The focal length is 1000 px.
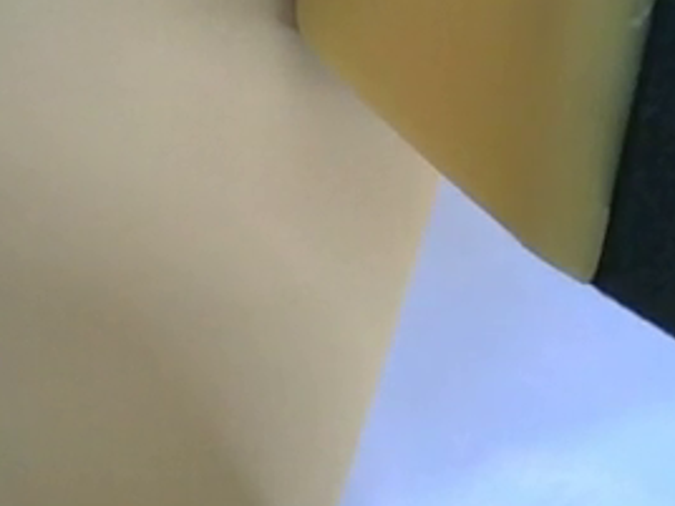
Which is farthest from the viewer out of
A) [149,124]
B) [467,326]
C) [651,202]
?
[467,326]

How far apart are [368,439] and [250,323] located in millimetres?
19

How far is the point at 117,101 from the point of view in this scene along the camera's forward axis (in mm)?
82

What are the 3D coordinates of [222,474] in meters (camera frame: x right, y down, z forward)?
(-0.011, 0.020, 0.090)

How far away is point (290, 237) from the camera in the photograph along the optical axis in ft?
0.30

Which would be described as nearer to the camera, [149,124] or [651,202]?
[651,202]

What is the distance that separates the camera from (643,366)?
123 mm

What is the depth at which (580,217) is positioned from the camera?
0.207 feet

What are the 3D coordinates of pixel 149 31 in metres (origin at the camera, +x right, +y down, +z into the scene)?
(-0.016, -0.019, 0.083)

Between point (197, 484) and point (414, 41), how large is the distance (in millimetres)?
43

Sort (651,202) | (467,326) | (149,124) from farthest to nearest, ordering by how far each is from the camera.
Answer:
(467,326) > (149,124) > (651,202)

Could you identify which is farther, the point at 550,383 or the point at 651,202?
the point at 550,383

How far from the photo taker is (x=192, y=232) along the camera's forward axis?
87 millimetres

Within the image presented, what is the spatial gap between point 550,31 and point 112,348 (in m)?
0.04

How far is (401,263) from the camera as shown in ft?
0.33

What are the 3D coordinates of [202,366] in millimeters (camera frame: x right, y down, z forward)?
(-12, 10, 88)

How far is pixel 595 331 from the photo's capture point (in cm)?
11.7

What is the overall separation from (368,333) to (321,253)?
10 millimetres

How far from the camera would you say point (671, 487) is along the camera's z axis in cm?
12.8

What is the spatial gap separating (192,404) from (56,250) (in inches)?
0.73

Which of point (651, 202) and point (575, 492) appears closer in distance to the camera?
point (651, 202)

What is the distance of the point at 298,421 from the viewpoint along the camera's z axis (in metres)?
0.10

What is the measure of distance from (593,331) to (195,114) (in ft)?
0.18
